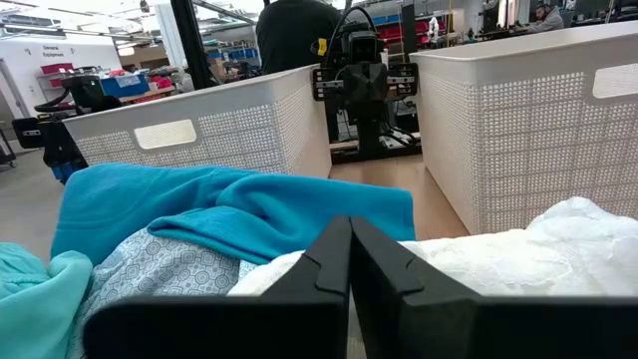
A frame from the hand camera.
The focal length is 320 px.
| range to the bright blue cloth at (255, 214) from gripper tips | 12.2 centimetres |
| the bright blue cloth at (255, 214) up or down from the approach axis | down |
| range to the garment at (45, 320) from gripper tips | 15.8 centimetres |
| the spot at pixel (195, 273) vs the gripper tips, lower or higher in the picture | lower |
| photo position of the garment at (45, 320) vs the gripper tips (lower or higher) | lower |
